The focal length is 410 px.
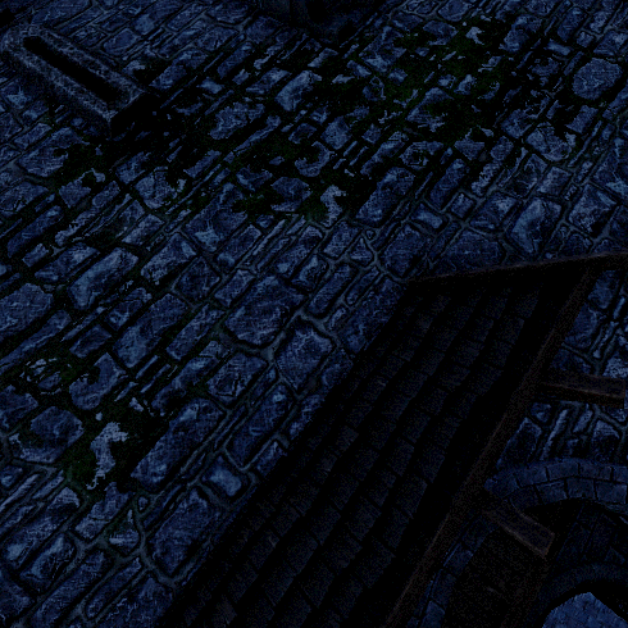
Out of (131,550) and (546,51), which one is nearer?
(131,550)

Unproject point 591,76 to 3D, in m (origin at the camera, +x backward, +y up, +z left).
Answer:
(-5.35, 3.28, -3.82)

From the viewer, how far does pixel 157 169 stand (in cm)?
503

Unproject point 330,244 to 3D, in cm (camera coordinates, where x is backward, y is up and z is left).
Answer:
(-466, 82, -18)

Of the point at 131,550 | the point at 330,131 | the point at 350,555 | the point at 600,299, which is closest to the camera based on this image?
the point at 350,555

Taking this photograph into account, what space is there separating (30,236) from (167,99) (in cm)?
250

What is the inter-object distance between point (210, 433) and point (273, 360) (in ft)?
2.98

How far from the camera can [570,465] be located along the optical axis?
150 inches

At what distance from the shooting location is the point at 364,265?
15.0 feet

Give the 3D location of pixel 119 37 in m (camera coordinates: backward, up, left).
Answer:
(-5.78, 4.14, 2.90)

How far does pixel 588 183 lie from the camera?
4833mm

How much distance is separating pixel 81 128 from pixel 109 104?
1.64ft

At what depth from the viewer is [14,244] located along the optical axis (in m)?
4.75

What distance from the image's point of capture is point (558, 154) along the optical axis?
4.97 meters

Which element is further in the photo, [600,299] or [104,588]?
[600,299]

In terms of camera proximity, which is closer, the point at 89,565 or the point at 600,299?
the point at 89,565

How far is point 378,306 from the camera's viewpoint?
4.42 m

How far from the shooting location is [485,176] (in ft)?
16.1

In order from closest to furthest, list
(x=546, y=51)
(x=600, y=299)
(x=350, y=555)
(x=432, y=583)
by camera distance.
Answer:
(x=350, y=555) < (x=432, y=583) < (x=600, y=299) < (x=546, y=51)

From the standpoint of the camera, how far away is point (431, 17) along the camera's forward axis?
578 cm

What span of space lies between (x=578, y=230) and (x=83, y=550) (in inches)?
235

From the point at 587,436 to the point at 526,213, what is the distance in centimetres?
245

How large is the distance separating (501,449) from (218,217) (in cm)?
372
